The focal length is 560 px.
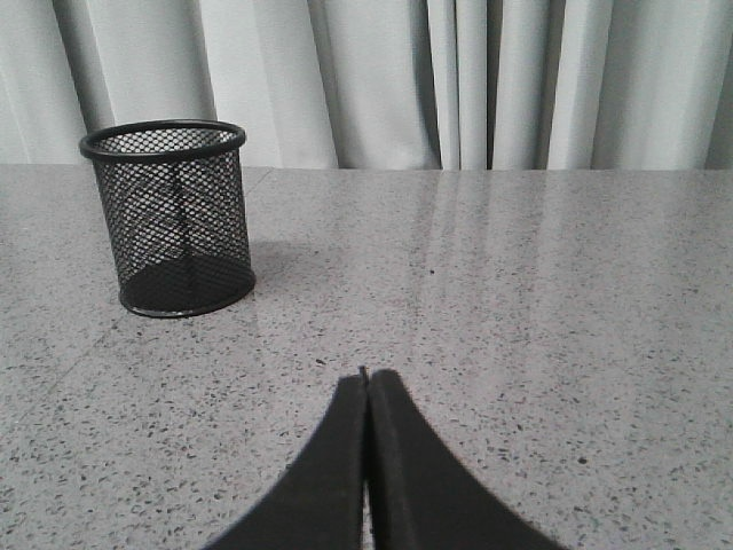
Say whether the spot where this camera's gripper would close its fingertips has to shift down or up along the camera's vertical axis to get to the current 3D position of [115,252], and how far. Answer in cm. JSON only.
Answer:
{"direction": "up", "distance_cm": 3.8}

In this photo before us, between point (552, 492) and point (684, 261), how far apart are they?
236mm

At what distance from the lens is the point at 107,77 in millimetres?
592

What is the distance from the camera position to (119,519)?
0.197 metres

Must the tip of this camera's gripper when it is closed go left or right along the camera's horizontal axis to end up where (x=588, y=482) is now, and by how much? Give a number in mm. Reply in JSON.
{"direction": "right", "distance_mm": 79}

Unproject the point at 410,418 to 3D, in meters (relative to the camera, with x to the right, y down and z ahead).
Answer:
(0.006, 0.025, 0.092)

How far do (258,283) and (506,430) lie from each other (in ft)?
0.623

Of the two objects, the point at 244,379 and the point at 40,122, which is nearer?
the point at 244,379

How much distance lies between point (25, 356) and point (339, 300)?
16.7 centimetres

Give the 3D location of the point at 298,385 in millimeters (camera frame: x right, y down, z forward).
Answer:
(-34, 57, 263)

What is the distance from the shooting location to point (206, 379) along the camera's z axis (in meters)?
0.269

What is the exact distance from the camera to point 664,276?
1.163 ft

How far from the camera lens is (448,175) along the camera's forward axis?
566 mm

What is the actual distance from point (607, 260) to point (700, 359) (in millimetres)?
114

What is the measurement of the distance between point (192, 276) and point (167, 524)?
0.151 metres

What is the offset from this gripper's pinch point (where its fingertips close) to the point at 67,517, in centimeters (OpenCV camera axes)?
(-10.7, 5.7, 8.1)

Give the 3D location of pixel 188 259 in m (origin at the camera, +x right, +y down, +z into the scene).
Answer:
(-0.102, -0.002, 0.314)

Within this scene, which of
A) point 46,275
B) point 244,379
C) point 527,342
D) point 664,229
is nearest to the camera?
point 244,379

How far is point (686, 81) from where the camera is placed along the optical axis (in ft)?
1.768

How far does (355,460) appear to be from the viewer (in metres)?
0.081

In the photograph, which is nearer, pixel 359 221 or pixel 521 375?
pixel 521 375

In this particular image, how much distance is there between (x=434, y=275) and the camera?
365 mm

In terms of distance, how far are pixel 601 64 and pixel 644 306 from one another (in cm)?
32.5

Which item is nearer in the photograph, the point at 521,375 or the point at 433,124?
the point at 521,375

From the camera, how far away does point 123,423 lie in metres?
0.242

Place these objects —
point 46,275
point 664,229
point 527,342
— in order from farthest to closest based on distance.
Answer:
1. point 664,229
2. point 46,275
3. point 527,342

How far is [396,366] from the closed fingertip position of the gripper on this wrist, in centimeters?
16.0
